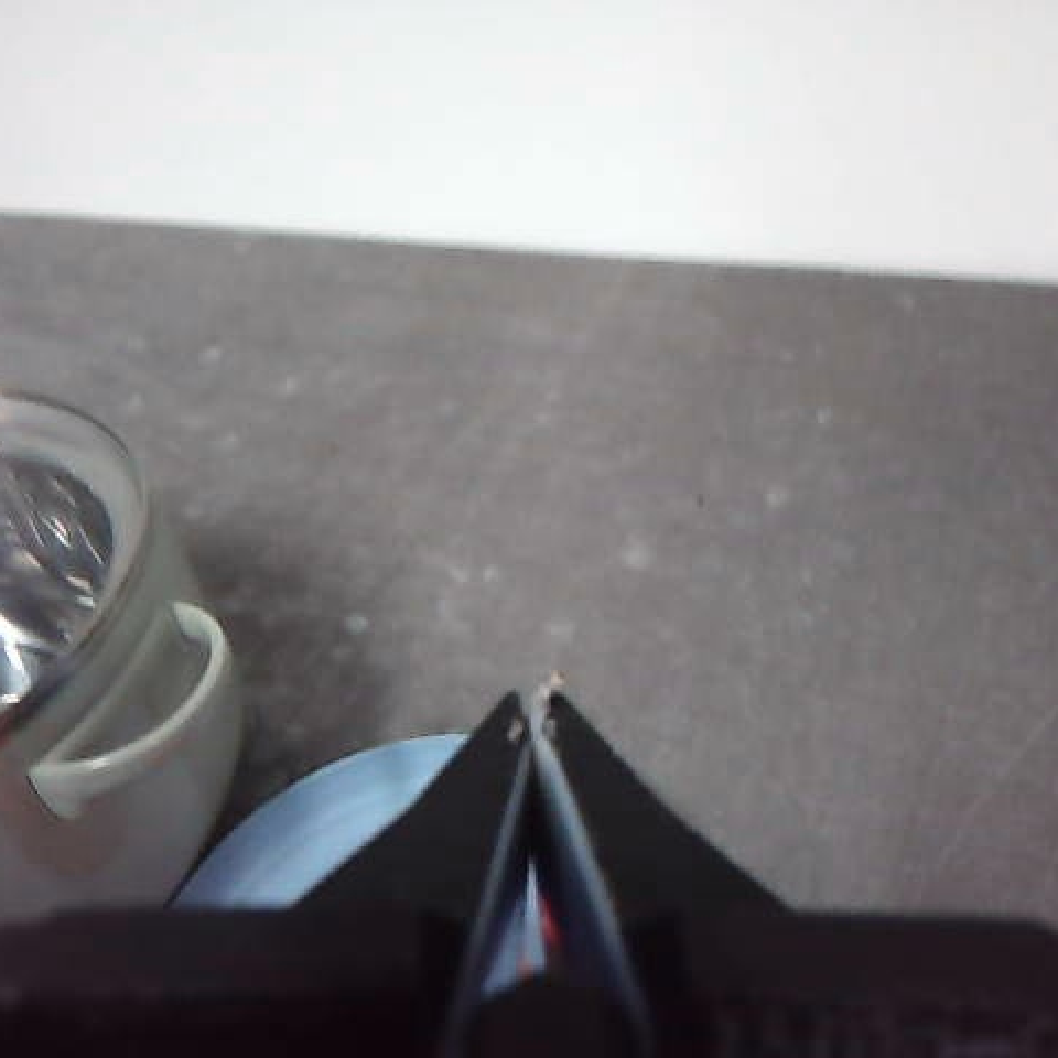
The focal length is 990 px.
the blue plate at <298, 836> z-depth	0.383 m
